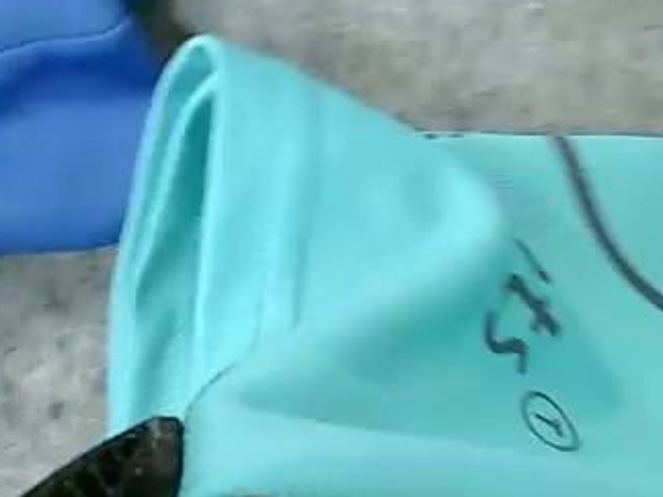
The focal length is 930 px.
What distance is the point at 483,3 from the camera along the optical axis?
19.8 cm

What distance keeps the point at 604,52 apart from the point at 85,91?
4.12 inches

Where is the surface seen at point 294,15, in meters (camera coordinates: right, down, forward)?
(-0.008, -0.048, 0.196)

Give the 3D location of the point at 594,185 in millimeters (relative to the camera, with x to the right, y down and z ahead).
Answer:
(48, -11, 181)

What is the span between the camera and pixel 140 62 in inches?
6.54

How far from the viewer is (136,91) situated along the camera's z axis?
0.167 m

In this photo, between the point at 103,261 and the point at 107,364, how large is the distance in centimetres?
2.1

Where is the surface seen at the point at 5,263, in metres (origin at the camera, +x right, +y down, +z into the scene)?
(-0.068, 0.003, 0.190)

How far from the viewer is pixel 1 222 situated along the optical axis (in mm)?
157

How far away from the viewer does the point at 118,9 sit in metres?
0.166

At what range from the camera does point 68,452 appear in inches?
7.39

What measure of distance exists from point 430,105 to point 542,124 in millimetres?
23

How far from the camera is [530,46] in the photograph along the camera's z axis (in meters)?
0.198

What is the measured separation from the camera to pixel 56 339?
0.189 m

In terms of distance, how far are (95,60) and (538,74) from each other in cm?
9.0

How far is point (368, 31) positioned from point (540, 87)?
37 millimetres

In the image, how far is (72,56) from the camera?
0.161 m
